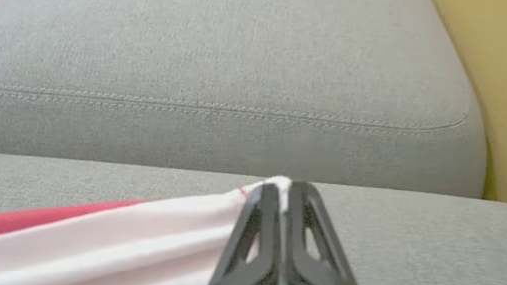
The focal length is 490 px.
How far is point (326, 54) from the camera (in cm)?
49.3
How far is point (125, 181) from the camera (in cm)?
32.0
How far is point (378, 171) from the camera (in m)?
0.46
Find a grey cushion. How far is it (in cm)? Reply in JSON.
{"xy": [221, 42], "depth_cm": 48.9}
